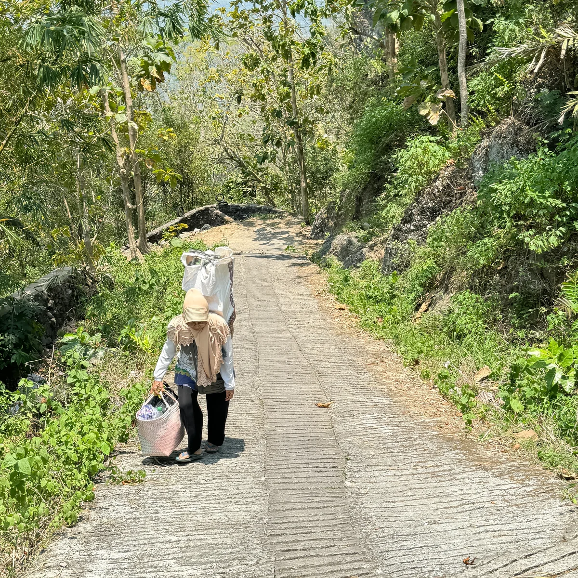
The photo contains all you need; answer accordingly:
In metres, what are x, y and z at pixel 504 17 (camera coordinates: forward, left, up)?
(10.78, -3.79, 4.79)

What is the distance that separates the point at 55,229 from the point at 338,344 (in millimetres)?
7736

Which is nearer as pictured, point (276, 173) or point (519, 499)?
point (519, 499)

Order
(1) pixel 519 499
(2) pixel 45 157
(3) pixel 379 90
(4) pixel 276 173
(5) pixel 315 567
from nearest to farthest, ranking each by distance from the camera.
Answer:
(5) pixel 315 567 < (1) pixel 519 499 < (2) pixel 45 157 < (3) pixel 379 90 < (4) pixel 276 173

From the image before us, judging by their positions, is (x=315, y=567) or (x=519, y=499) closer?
(x=315, y=567)

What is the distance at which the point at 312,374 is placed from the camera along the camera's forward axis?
838 centimetres

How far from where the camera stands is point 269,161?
22844 millimetres

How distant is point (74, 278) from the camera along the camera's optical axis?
13.1 meters

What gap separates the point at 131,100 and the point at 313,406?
12695 millimetres

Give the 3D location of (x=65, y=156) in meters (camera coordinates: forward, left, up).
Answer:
(12.78, 4.67, 2.76)

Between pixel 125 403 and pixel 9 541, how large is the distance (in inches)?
113

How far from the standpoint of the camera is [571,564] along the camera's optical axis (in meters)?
3.60

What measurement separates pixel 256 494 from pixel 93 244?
11103mm

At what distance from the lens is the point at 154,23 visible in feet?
34.7

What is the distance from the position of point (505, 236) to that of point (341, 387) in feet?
10.3

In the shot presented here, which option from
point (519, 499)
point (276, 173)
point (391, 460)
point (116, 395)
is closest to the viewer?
point (519, 499)

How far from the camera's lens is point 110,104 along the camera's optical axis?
14.1 m

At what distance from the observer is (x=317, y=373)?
845 centimetres

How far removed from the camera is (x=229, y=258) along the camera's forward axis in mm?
5129

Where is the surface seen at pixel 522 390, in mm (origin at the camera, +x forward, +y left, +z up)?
(6336, -2417, -1055)

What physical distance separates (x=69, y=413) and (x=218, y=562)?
9.51 ft

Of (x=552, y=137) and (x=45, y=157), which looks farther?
(x=45, y=157)

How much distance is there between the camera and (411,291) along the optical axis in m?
10.6
